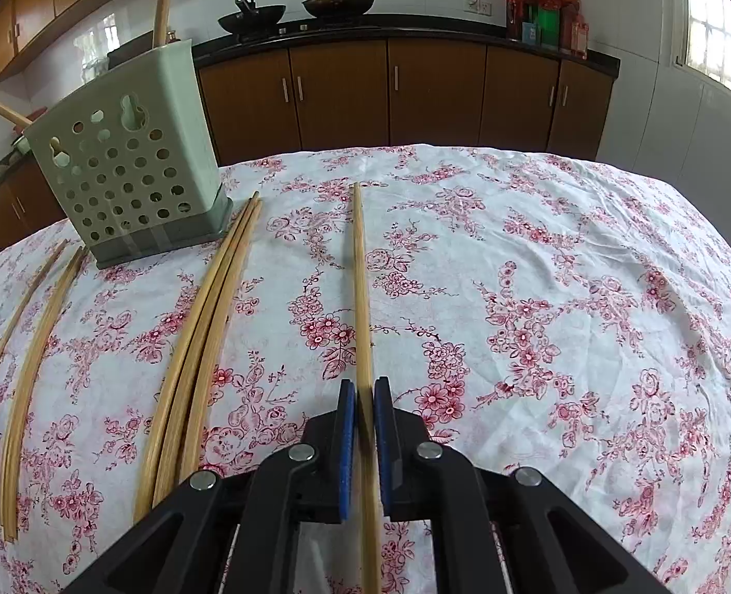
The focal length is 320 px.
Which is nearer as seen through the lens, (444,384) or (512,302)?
(444,384)

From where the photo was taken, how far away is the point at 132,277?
0.185 m

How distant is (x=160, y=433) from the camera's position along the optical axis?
0.352ft

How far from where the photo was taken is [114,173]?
14.7 centimetres

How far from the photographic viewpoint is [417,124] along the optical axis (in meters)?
1.184

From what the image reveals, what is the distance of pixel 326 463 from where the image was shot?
0.238 ft

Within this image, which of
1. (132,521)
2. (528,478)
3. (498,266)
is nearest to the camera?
(528,478)

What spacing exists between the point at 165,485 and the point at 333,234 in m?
0.168

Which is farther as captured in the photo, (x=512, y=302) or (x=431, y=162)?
(x=431, y=162)

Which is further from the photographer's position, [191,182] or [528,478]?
[191,182]

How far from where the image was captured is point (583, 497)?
0.085 metres

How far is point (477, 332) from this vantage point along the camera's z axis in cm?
14.4

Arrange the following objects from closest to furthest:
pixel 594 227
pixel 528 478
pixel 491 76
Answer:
pixel 528 478 < pixel 594 227 < pixel 491 76

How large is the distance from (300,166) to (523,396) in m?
0.256

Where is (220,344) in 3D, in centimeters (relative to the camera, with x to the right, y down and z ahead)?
(-7.1, 2.3, 14.5)

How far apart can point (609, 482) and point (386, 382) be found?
10.8 centimetres

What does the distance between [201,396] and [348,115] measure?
4.179ft

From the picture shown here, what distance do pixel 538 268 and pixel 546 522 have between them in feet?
0.530

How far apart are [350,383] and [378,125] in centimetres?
129.6

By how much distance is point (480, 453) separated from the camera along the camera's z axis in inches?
4.16

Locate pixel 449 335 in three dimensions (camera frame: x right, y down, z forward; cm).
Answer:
(3.9, 1.8, 14.4)

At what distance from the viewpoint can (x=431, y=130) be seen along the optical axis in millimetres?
1209

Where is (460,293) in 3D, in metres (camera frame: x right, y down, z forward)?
(0.050, -0.002, 0.164)
